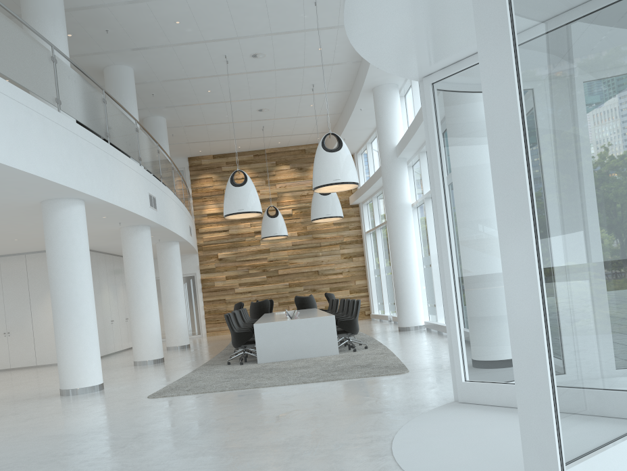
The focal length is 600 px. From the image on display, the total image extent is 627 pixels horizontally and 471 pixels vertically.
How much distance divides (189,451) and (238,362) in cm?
664

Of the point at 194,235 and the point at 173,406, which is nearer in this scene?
the point at 173,406

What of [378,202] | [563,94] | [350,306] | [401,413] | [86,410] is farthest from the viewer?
[378,202]

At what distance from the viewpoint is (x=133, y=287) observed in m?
13.2

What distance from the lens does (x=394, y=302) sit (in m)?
19.6

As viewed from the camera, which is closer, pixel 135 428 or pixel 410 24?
pixel 410 24

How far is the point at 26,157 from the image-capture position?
303 inches

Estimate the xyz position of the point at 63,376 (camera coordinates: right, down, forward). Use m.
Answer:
(-3.93, 2.21, 9.22)

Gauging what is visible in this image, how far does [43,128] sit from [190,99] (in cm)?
844

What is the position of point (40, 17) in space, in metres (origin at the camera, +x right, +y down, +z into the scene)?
(-4.32, -3.43, 9.74)

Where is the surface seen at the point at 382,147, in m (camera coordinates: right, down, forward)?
(1.73, -2.19, 15.25)

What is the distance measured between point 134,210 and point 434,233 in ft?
22.4

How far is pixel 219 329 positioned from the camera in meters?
22.0

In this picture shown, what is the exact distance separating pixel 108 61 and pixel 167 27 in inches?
82.0

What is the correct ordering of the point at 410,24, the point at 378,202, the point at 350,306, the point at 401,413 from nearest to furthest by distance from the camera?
the point at 410,24, the point at 401,413, the point at 350,306, the point at 378,202

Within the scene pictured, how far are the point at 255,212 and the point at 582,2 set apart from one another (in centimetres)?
1103

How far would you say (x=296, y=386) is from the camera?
25.4 feet

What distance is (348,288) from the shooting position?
874 inches

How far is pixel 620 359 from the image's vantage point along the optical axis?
2.45 m

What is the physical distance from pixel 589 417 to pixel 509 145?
124 centimetres

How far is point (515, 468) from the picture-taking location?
3533mm

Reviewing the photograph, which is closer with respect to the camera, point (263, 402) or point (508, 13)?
point (508, 13)

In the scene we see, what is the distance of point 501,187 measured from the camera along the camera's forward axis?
2804 mm
